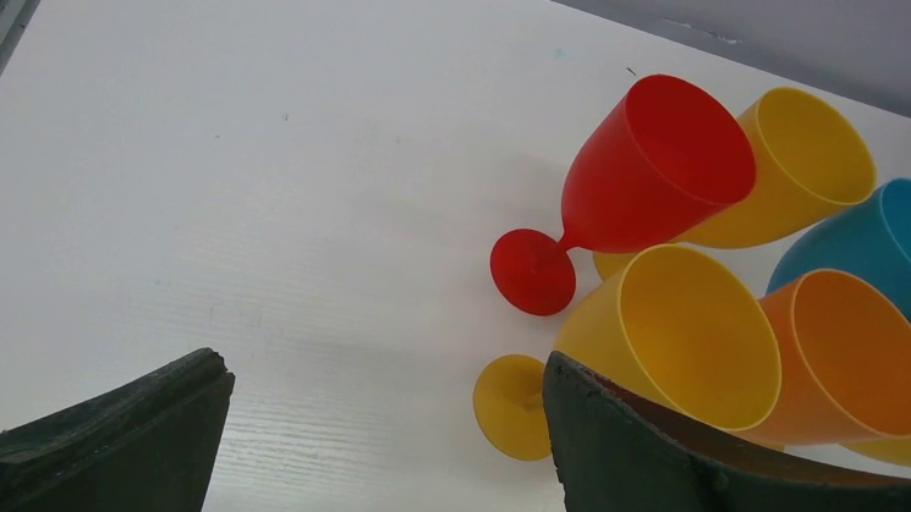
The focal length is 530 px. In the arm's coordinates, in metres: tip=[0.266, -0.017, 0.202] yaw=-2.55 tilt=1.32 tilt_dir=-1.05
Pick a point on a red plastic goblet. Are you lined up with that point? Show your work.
Red plastic goblet: at (692, 171)
Going straight down, the gripper lands at: (310, 452)
Error right in the image: about 0.198 m
Error up in the image: about 0.149 m
Image right, in the arm's axes = (cos(yaw), sin(yaw)) = (cos(-2.55), sin(-2.55)) = (-0.830, -0.558)
Image up, in the arm's axes = (-sin(yaw), cos(yaw)) = (0.558, -0.830)
Move = error right * image right + error up * image up = 0.198 * (-0.830, -0.558) + 0.149 * (0.558, -0.830) = (-0.081, -0.234) m
Target = tip + move = (0.266, -0.017) + (-0.081, -0.234) = (0.185, -0.251) m
Distance to move = sqrt((-0.081)^2 + (-0.234)^2) = 0.248 m
Lined up (within 0.02 m)? 0.248 >= 0.02, so no
